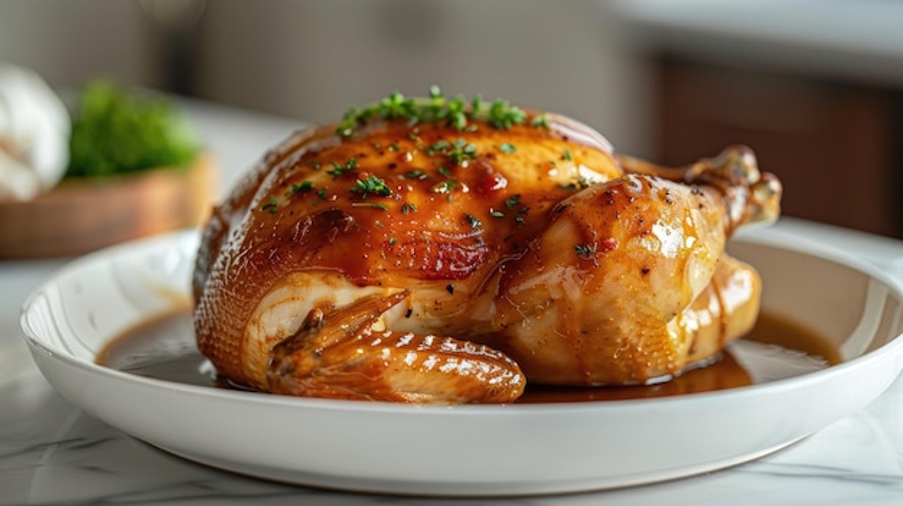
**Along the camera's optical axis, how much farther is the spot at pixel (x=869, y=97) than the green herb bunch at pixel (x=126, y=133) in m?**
0.379

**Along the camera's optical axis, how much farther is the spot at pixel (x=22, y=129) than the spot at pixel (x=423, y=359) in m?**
0.343

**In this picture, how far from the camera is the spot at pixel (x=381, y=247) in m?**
0.694

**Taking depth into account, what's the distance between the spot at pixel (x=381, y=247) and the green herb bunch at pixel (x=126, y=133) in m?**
0.452

